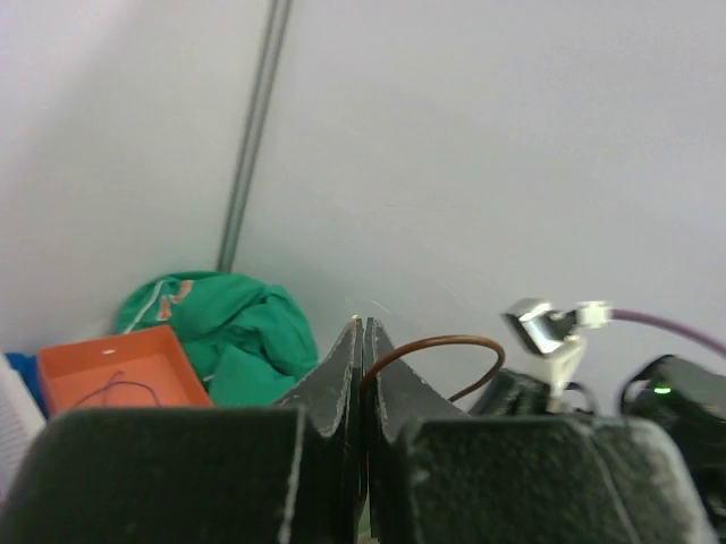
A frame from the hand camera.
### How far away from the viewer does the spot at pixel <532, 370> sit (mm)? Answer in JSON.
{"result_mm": 335}

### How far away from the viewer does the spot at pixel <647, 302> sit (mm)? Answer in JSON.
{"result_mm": 623}

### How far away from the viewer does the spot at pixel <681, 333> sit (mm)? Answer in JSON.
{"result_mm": 613}

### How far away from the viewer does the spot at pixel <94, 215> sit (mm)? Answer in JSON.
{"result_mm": 656}

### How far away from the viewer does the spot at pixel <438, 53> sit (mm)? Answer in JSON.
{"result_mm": 655}

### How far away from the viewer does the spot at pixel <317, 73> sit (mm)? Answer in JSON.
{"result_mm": 755}

